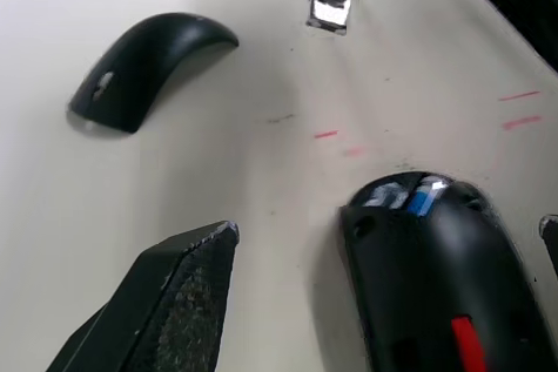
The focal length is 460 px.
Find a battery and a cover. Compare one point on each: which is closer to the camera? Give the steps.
Battery: at (421, 197), depth ≈ 17.6 cm
Cover: at (147, 66), depth ≈ 26.2 cm
Compare the depths: 17.6 < 26.2
Closer to the camera: battery
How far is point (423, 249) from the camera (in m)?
0.16
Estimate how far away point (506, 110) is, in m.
0.25
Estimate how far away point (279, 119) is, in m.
0.26
